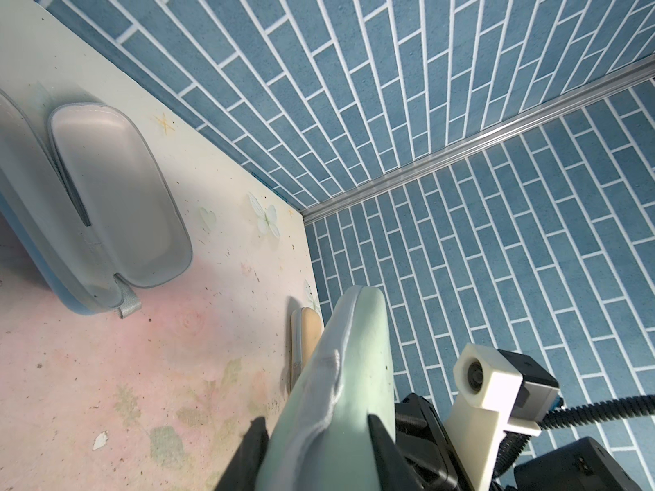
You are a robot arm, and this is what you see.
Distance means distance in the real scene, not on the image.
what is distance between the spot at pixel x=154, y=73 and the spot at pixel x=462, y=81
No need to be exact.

52 cm

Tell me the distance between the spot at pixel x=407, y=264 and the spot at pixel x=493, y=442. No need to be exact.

59 cm

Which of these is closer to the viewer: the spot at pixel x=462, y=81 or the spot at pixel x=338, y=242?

the spot at pixel x=462, y=81

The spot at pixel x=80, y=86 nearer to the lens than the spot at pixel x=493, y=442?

no

